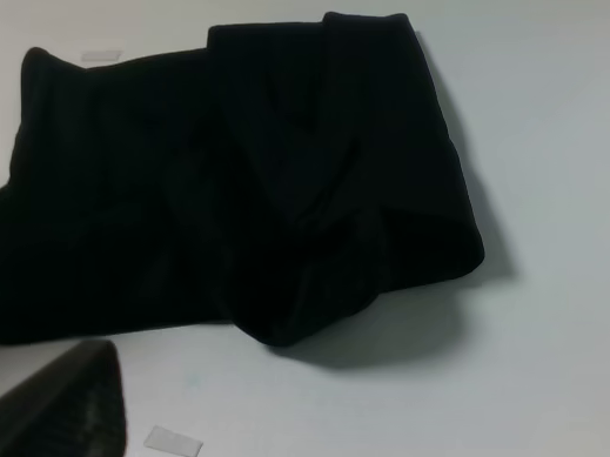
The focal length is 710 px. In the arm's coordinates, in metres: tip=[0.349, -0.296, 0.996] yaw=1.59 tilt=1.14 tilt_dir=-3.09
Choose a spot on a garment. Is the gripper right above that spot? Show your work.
Garment: pixel (253, 169)
Where the gripper would land: below the image
Offset right in the image ≈ -0.084 m
Offset up in the image ≈ 0.273 m
Image right, in the arm's axes = (cos(yaw), sin(yaw)) = (cos(1.59), sin(1.59)) = (-0.019, 1.000)
Image up, in the arm's axes = (-sin(yaw), cos(yaw)) = (-1.000, -0.019)
Move = offset right · image right + offset up · image up = -0.084 · (-0.019, 1.000) + 0.273 · (-1.000, -0.019) = (-0.271, -0.089) m
Goal = tip + move = (0.349, -0.296) + (-0.271, -0.089) = (0.078, -0.385) m
Distance to move = √((-0.271)² + (-0.089)²) = 0.285 m
Lined up (within 0.02 m)? 0.285 ≥ 0.02, so no
